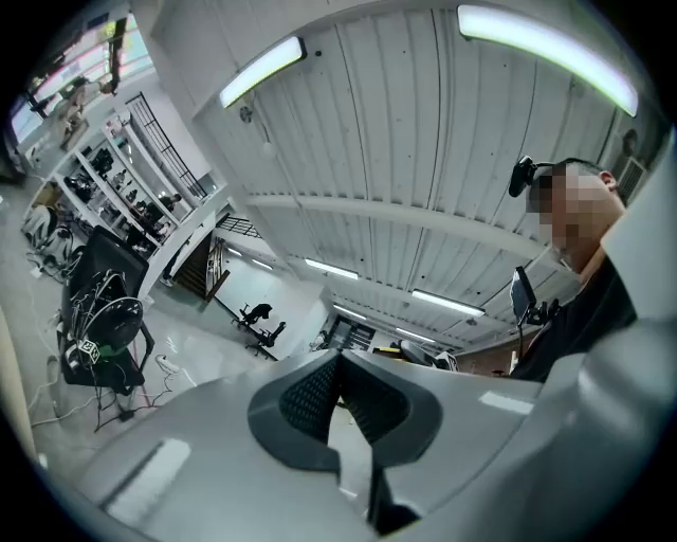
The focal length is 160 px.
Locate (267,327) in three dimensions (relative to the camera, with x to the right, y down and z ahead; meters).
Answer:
(-2.272, 1.881, 4.715)

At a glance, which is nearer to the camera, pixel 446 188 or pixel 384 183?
pixel 446 188

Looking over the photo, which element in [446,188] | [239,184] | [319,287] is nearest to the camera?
[446,188]

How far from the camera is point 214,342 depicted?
3040 mm

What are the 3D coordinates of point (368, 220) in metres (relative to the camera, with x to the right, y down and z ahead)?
(0.435, -0.689, 2.198)

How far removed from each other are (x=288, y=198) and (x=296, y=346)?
13.652ft

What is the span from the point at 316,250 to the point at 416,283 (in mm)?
2209

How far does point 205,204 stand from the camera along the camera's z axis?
7.348ft

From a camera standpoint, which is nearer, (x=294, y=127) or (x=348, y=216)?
(x=294, y=127)

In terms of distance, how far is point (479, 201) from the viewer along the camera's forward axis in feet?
3.95

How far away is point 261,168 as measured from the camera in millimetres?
2201

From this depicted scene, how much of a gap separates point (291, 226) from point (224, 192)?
1.49 meters

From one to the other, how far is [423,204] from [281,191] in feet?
7.17

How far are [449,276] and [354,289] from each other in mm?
2654

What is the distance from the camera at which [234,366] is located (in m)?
2.95

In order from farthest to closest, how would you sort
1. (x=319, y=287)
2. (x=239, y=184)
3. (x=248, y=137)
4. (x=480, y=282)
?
(x=319, y=287)
(x=239, y=184)
(x=480, y=282)
(x=248, y=137)

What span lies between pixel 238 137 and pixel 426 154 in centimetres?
258.1

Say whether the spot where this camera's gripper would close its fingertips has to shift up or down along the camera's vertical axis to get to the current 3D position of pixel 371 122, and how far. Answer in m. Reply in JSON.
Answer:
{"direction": "up", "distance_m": 1.386}

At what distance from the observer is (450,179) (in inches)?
48.15

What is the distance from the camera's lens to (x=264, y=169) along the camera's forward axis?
2197mm

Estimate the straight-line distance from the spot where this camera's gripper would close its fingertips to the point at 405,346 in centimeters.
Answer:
23.0

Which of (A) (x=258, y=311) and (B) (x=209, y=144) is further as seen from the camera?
(A) (x=258, y=311)

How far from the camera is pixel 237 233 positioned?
6111 millimetres

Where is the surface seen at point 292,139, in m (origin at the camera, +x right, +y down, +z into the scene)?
(-0.549, -1.571, 1.581)

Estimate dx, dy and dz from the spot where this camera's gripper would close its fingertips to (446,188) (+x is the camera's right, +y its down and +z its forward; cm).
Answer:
(107.8, -85.4, 120.7)

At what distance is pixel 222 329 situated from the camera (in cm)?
352.3

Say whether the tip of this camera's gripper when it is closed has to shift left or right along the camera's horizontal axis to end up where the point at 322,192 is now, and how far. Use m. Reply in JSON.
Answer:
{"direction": "left", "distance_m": 0.233}
